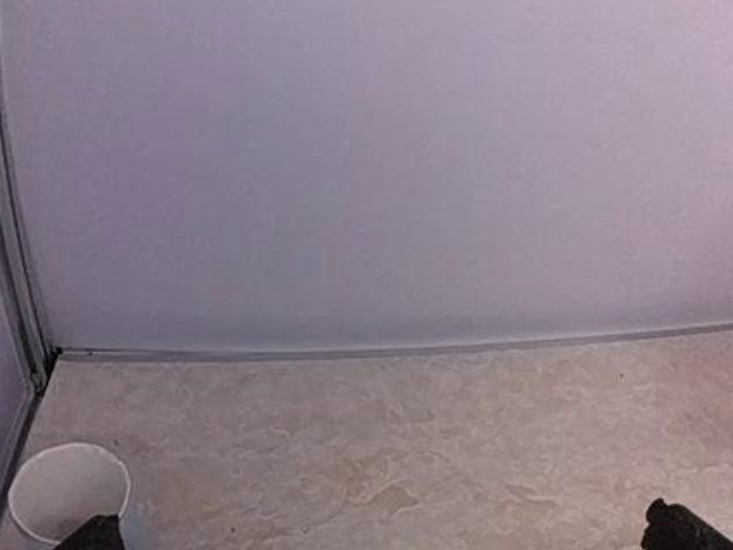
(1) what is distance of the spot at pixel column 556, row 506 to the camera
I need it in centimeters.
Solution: 49.1 centimeters
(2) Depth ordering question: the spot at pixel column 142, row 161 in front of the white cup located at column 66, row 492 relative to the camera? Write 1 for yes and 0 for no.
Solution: 0
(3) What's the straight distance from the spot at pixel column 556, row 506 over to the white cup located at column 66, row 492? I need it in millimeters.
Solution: 394 millimeters
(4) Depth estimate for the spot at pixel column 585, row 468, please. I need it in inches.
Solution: 20.9 inches
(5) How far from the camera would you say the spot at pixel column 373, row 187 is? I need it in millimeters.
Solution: 592 millimeters
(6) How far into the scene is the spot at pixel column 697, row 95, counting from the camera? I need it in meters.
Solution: 0.588 meters
